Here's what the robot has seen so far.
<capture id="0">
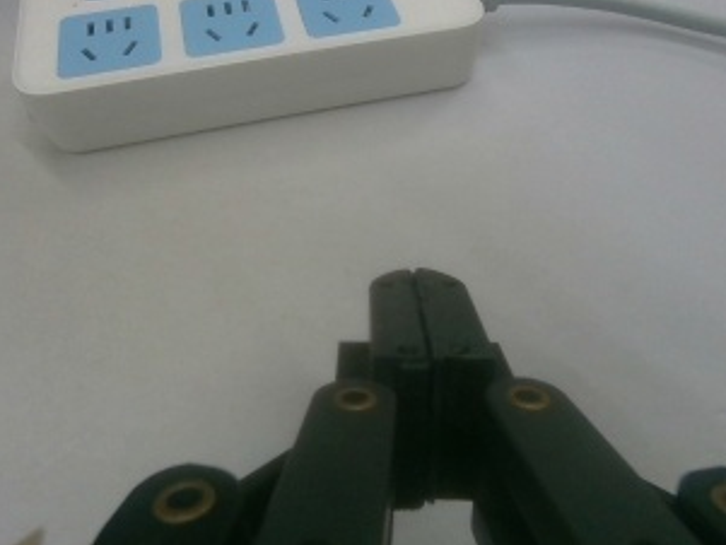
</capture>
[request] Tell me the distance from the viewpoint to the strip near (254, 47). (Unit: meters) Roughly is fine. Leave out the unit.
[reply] 0.18
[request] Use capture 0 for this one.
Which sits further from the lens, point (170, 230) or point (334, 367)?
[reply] point (170, 230)
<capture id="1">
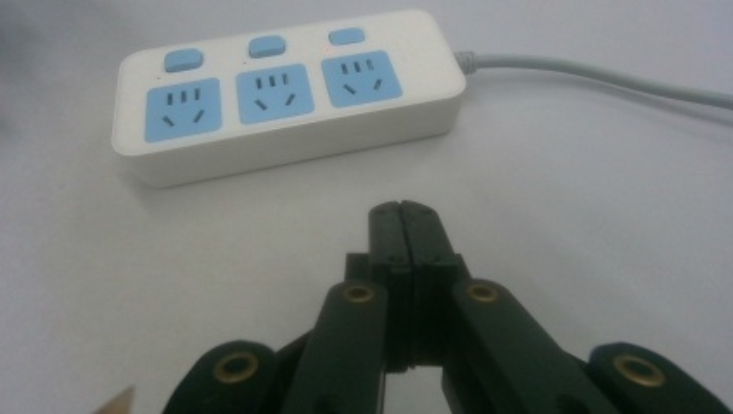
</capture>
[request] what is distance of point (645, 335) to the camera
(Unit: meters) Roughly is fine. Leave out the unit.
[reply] 0.15
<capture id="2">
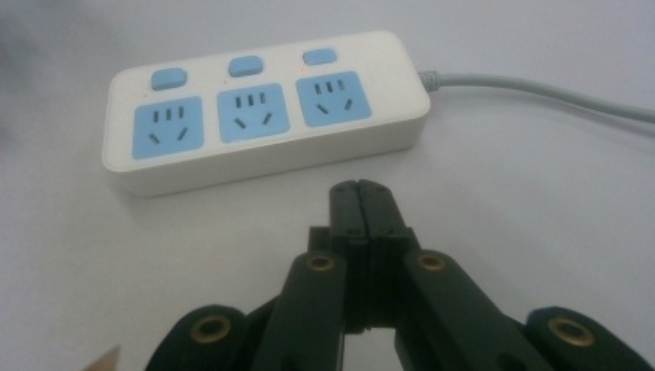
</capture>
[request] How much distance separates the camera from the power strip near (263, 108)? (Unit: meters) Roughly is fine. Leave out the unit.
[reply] 0.17
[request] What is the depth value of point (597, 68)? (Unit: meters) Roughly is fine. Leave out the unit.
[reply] 0.23
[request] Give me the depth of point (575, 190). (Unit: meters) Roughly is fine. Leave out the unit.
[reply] 0.18
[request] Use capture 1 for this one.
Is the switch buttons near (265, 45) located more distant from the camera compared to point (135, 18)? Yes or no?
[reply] no
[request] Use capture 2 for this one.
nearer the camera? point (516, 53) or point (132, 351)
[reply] point (132, 351)
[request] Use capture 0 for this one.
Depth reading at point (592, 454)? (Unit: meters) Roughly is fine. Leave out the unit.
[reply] 0.06
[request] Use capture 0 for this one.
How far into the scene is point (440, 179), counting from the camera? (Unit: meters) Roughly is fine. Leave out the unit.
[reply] 0.19
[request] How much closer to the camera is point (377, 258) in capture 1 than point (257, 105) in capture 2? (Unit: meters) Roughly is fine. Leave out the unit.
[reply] 0.09
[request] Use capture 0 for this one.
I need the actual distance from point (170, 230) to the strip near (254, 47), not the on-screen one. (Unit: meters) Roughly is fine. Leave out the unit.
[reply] 0.07
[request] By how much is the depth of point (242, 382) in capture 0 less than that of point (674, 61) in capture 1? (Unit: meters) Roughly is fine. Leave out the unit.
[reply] 0.08
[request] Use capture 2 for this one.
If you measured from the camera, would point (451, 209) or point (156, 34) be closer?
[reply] point (451, 209)
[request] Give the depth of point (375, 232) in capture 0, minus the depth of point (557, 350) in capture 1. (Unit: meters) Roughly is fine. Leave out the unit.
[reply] 0.12
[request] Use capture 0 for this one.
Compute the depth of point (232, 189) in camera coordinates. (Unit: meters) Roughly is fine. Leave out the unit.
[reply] 0.19
